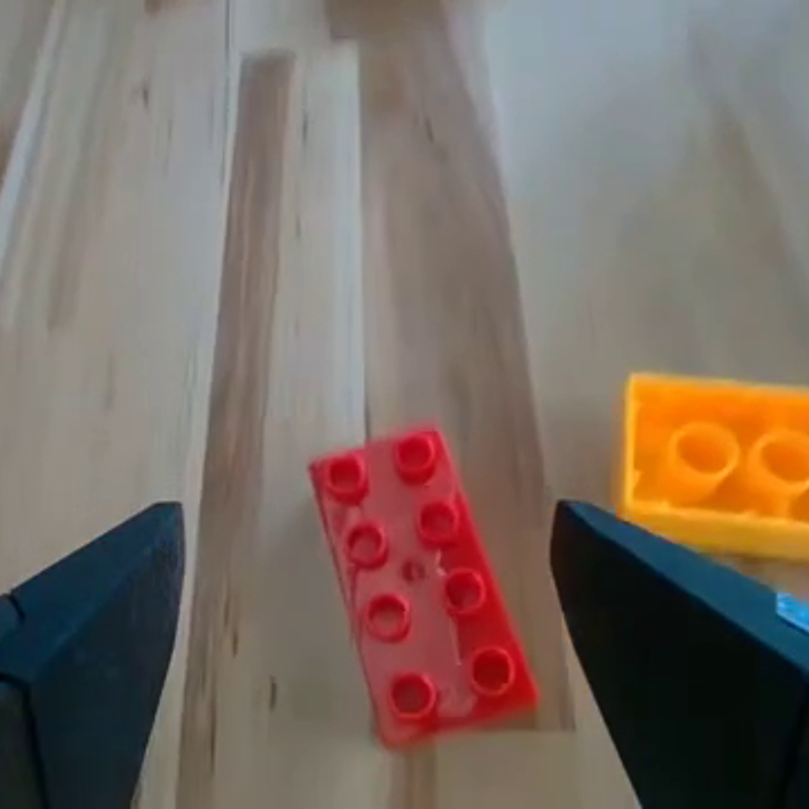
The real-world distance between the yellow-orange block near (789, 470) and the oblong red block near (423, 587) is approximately 0.080 metres.
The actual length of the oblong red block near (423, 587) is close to 0.063 metres.
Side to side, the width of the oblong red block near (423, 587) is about 0.031 metres.
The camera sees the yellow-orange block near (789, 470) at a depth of 0.150 metres.
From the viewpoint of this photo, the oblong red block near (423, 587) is 0.152 metres away.
